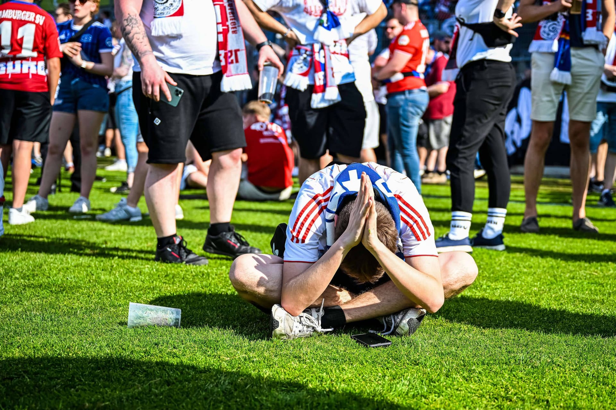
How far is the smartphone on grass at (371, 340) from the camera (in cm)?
231.1
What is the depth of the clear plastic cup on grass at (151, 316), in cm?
244.9
